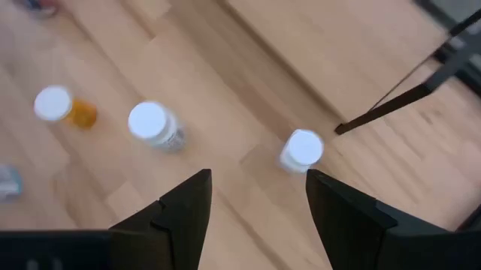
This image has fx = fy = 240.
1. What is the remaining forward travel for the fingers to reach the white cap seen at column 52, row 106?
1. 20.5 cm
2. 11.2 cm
1.
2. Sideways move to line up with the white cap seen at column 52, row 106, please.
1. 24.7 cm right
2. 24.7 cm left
2.
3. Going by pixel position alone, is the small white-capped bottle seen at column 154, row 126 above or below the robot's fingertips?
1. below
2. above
2.
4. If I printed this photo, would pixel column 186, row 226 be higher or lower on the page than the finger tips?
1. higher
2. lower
2.
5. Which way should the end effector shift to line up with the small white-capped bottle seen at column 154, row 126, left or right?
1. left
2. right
1.
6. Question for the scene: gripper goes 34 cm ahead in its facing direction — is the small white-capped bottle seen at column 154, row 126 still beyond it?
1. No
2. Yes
1.
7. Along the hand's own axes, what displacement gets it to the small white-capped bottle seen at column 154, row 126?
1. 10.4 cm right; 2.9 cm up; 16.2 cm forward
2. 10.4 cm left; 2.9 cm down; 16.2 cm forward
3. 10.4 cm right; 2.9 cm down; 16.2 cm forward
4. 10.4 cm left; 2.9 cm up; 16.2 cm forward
2.
